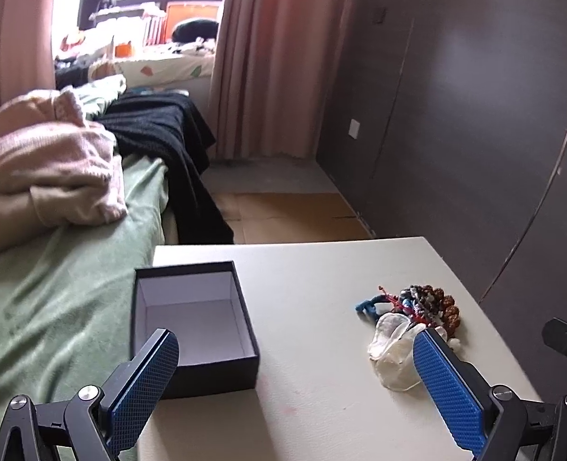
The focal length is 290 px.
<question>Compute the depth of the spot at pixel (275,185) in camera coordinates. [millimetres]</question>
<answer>Around 1513mm</answer>
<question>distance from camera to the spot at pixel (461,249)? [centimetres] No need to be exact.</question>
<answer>Around 75cm</answer>
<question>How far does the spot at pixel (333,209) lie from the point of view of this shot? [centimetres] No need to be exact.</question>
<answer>Around 140cm</answer>
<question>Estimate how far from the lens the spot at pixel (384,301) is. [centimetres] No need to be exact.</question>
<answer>Around 33cm</answer>
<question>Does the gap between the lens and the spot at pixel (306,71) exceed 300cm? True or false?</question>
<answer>False</answer>
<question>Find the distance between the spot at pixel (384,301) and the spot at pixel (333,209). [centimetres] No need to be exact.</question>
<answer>Around 108cm</answer>
